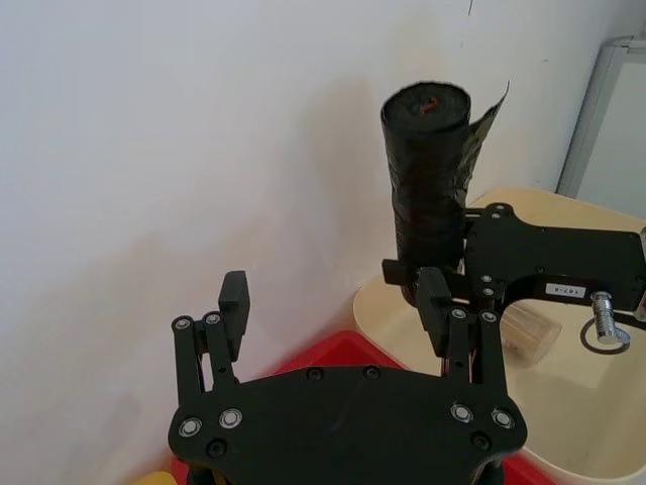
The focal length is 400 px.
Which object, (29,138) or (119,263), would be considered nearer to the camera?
(29,138)

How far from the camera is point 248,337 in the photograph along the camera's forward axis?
0.306 meters

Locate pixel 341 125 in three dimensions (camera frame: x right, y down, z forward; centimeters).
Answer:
(1.5, -9.0, 30.3)

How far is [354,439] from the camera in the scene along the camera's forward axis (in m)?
0.097

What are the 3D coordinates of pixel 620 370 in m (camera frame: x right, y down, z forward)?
(0.298, 0.126, 0.393)

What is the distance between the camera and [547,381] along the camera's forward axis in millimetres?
399

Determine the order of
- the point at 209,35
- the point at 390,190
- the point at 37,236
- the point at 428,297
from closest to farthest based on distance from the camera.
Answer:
the point at 428,297
the point at 37,236
the point at 209,35
the point at 390,190

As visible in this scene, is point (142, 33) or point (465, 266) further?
point (465, 266)

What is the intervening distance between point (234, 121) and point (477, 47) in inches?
11.23

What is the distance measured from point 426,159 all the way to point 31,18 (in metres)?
0.172

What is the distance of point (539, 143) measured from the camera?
596mm

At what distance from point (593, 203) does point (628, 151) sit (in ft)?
0.343

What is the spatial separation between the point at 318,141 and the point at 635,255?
20.6cm

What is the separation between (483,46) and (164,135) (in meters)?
0.341

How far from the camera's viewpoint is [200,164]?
229mm

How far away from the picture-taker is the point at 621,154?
649mm

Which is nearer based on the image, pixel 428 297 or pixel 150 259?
pixel 428 297

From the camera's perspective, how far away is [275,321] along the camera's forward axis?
1.061ft

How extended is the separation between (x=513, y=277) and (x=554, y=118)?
50.4 cm

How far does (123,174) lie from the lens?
201mm

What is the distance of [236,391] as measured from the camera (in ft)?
0.368

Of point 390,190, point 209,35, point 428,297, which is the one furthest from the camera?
point 390,190

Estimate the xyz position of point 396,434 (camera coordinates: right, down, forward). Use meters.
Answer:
(0.018, 0.047, 0.098)
